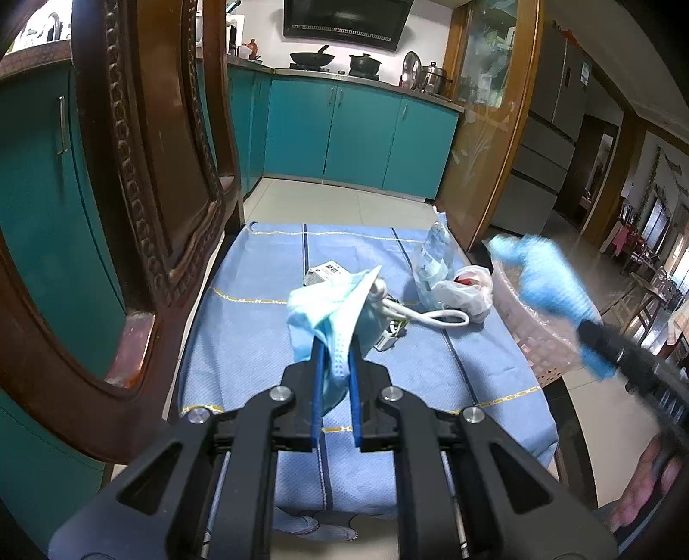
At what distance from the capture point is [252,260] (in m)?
0.370

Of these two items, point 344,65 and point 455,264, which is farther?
point 344,65

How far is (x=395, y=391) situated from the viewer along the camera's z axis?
7.6cm

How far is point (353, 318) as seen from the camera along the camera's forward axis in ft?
0.344

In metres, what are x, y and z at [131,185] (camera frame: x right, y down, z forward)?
(-0.128, -0.059, 0.125)

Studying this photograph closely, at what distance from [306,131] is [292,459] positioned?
1.779m

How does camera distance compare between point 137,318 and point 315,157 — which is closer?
point 137,318

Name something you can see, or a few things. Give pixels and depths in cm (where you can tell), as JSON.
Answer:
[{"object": "blue tablecloth", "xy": [241, 327], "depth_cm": 27.7}, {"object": "white plastic bag", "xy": [467, 290], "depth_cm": 27.9}, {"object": "light blue face mask", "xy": [332, 306], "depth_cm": 11.3}, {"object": "carved wooden chair", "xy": [142, 194], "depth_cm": 14.1}, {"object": "small carton", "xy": [323, 273]}, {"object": "clear wrapper", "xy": [433, 258]}]

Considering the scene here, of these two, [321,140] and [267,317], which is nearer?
[267,317]

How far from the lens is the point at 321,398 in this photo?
0.079 meters

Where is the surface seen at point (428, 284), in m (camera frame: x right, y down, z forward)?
(0.112, 0.007, 0.298)

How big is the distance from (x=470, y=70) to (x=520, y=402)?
6.819 ft

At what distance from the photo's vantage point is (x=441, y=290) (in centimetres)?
29.1

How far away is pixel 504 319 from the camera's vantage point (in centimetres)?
33.8

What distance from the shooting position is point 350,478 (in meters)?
0.171

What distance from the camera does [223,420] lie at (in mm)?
69

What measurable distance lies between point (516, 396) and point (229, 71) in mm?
1242

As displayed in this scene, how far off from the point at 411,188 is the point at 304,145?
0.824 m
